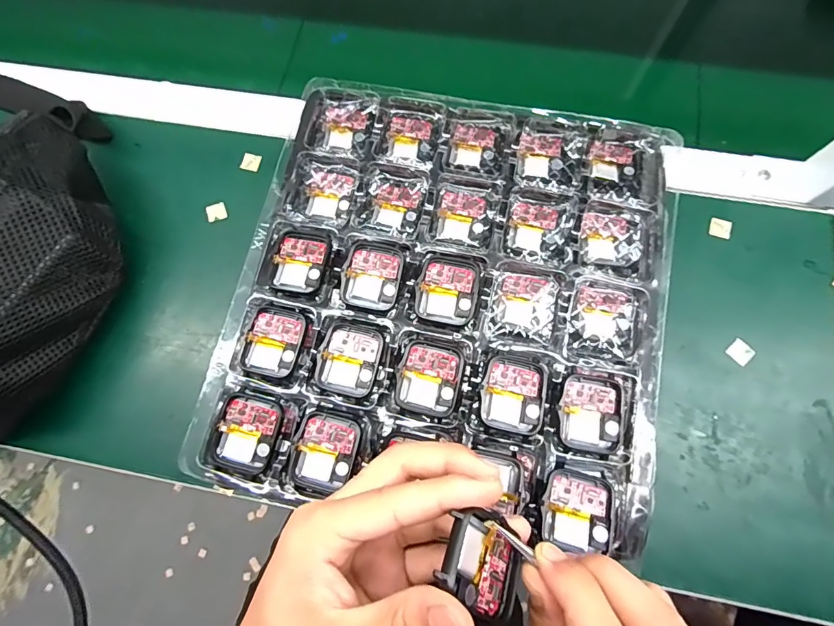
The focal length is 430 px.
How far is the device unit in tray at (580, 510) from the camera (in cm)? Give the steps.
Opposite edges: (576, 472), (576, 553)
Actual size: about 4.5 cm
Size in pixels = 553 - 472 = 81 px
Distance = focal length * actual size / size in pixels = 430 * 4.5 / 81 = 23.9 cm
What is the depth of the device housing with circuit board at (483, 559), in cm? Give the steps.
Opposite edges: (482, 508), (483, 625)
Actual size: about 4.9 cm
Size in pixels = sqrt((483 - 482)^2 + (625 - 508)^2) = 117 px
Distance = focal length * actual size / size in pixels = 430 * 4.9 / 117 = 18.0 cm
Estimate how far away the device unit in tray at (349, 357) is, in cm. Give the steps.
Opposite edges: (358, 327), (340, 393)
Actual size: about 4.3 cm
Size in pixels = sqrt((358 - 340)^2 + (393 - 327)^2) = 68 px
Distance = focal length * actual size / size in pixels = 430 * 4.3 / 68 = 27.2 cm
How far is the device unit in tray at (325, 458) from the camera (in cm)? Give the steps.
Opposite edges: (335, 416), (314, 491)
Actual size: about 4.6 cm
Size in pixels = sqrt((335 - 314)^2 + (491 - 416)^2) = 78 px
Distance = focal length * actual size / size in pixels = 430 * 4.6 / 78 = 25.4 cm
